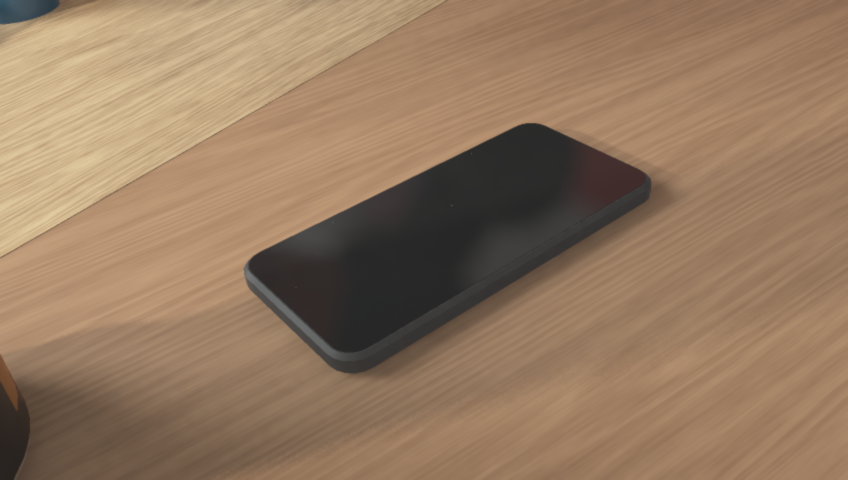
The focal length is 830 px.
If you measured straight from pixel (506, 140) to the phone located at (440, 243) with a ruler, what would you get in meters?
0.072 m.
If you measured straight from pixel (31, 451) to pixel (813, 474) with a ruler, what would you get in meters?
0.208 m.
If you measured straight from pixel (373, 267) to pixel (840, 117) with a ruler, what would you get in meters?
0.210 m.
If you measured straight from pixel (586, 168) to pixel (214, 352) with a ruler, what would you get in meters?
0.151 m.
Guess how far the phone located at (440, 243) is from the lens. [meters]
0.281 m.
please estimate depth for pixel (31, 451)
[meters]
0.231 m.
From the camera's viewpoint, is pixel (373, 267) closer in than pixel (506, 140)? Yes or no?
Yes.
Could you estimate how far pixel (214, 352) is from the camera in meters?
0.258 m.
